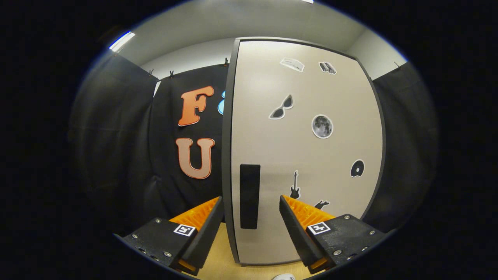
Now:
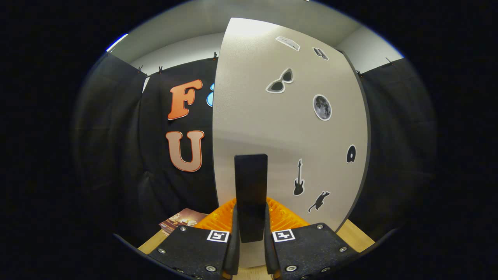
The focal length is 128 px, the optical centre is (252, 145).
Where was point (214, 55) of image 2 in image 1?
[225, 61]
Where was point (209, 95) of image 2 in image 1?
[220, 103]
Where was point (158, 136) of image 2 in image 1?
[168, 142]
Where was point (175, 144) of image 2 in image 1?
[184, 151]
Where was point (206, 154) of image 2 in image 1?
[216, 162]
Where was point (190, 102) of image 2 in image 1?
[201, 109]
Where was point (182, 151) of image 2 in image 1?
[191, 158]
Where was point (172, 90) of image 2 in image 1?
[183, 96]
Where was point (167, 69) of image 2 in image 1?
[178, 73]
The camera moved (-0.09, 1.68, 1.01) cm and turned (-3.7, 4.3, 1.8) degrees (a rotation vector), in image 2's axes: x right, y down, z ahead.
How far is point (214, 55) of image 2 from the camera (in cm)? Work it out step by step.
Same point in image 1: (225, 61)
Lens distortion: too large to triangulate
Depth by eye: about 85.4 cm
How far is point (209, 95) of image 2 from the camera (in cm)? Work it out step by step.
Same point in image 1: (220, 103)
Lens distortion: too large to triangulate
Depth by eye: about 83.4 cm
